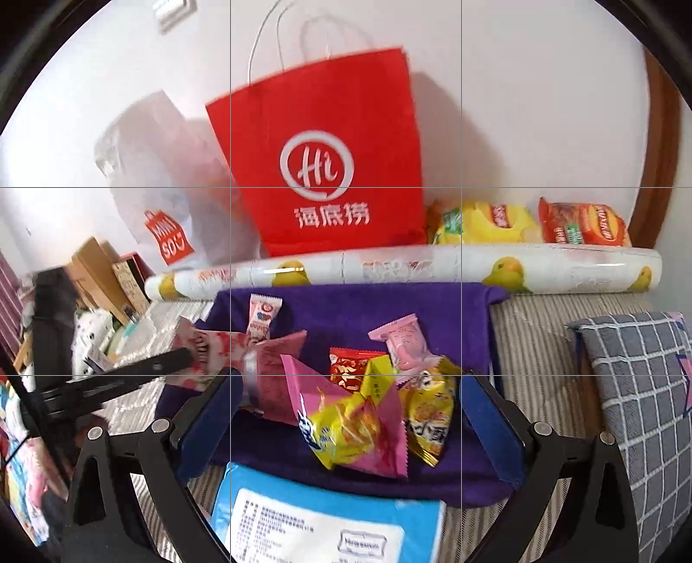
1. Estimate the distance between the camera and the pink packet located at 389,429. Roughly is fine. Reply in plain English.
Looks like 7 in.
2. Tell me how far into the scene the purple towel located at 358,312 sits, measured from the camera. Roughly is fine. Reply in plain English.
Around 12 in.
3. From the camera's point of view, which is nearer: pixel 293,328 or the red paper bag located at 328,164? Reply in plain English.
The red paper bag located at 328,164, it seems.
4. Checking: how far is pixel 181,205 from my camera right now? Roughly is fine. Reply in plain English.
11 in or so.
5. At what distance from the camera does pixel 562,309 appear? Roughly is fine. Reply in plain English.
The camera is 10 in from pixel 562,309.
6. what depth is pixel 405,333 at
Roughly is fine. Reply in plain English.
10 in.
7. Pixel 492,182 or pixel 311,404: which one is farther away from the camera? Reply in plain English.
Farther: pixel 492,182
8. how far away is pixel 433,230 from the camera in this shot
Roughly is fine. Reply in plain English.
The camera is 13 in from pixel 433,230.
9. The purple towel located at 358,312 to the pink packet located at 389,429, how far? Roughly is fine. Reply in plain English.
It's about 6 in.
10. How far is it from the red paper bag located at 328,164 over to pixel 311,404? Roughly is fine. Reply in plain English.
It comes to 9 in.
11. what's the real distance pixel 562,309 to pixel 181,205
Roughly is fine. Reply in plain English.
That's roughly 20 in.
